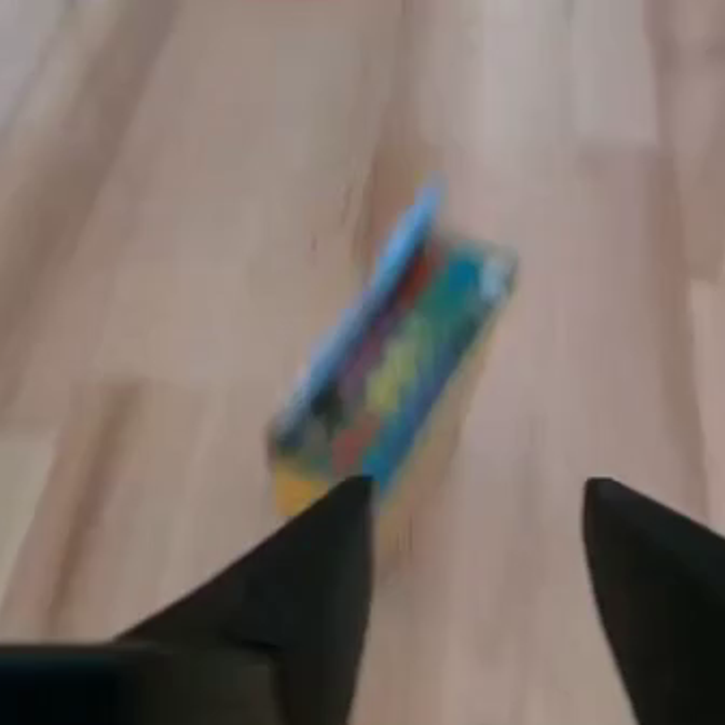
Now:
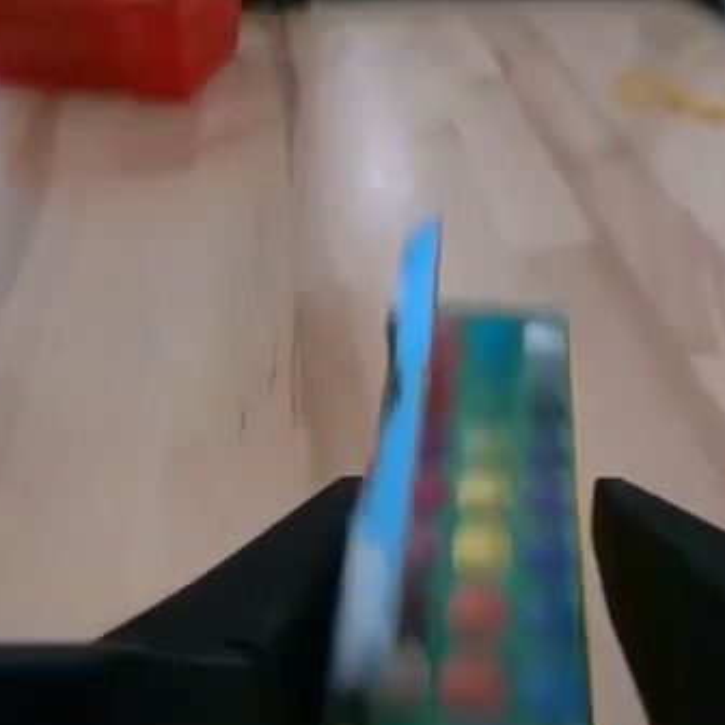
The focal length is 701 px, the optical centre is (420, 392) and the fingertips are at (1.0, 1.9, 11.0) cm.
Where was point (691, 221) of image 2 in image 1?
out of view
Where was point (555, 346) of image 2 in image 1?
[494, 289]
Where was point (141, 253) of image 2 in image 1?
[258, 67]
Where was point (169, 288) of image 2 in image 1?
[276, 109]
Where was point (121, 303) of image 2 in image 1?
[235, 114]
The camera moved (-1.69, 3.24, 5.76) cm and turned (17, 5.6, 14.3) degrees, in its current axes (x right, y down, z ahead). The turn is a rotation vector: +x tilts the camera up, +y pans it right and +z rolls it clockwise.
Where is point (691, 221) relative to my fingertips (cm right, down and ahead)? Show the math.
Match in image 1: out of view, so can't triangulate
Depth by eye ~ 32.2 cm
Right of the camera = (x - centre x) * depth / focal length = (691 - 420) * 32.2 / 701 = 12.4 cm
Down from the camera = (y - centre y) * depth / focal length = (221 - 392) * 32.2 / 701 = -7.9 cm
Offset = (right, down, depth) - fingertips = (12.4, -7.9, 32.2) - (1.0, 1.9, 11.0) = (11.4, -9.8, 21.2) cm
Between the fingers? no
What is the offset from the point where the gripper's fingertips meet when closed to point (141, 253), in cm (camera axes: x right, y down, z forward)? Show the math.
Match in image 1: (258, 67)
Lens distortion: small
With the camera's turn undone = (258, 67) rotated by (-17, -5.6, -14.3) degrees = (152, 342)
Disparity in y = 342 - 253 = 89 px
Pixels from centre = 342 - 392 = -50 px
Depth = (focal length * move down - pixels from centre * move ahead) / disparity = (701 * 3.24 - (-50) * 5.76) / 89 = (2271.24 - (-288)) / 89 = 2559.24 / 89 = 28.8 cm
Right of the camera = (x - centre x) * depth / focal length = (141 - 420) * 28.8 / 701 = -11.5 cm
Down from the camera = (y - centre y) * depth / focal length = (253 - 392) * 28.8 / 701 = -5.7 cm
Offset = (right, down, depth) - fingertips = (-11.5, -5.7, 28.8) - (1.0, 1.9, 11.0) = (-12.5, -7.6, 17.8) cm
Between the fingers? no
